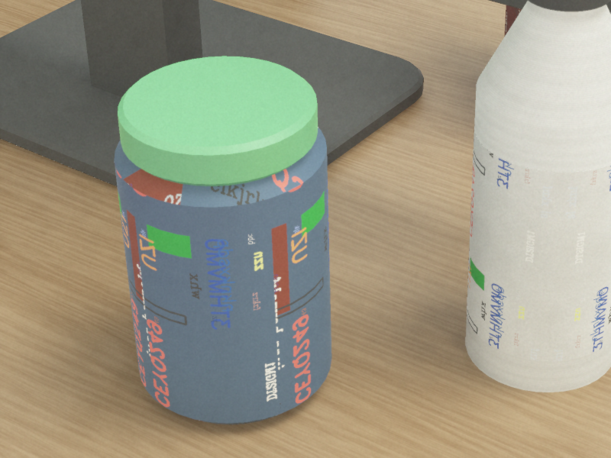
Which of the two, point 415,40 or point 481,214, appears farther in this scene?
point 415,40

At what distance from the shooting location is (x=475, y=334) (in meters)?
0.55

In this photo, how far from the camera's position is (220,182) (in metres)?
0.47

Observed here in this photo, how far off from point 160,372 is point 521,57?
0.17m

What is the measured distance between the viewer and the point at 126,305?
59.6 centimetres

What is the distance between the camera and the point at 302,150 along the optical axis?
48.3 cm

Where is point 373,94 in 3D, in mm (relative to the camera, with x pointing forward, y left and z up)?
(721, -34, 67)

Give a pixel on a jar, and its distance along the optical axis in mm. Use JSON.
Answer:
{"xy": [226, 237], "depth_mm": 480}

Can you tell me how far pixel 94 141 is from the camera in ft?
2.26

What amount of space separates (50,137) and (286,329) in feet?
0.76

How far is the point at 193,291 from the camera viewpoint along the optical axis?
494mm

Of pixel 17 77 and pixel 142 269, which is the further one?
pixel 17 77

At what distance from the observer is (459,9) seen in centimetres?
82.2

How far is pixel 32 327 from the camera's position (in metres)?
0.59

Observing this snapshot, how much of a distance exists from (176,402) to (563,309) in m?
0.14

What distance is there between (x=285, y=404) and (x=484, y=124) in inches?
4.91

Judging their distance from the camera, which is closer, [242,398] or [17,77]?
[242,398]

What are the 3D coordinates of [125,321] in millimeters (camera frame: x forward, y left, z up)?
(587, 73, -38)
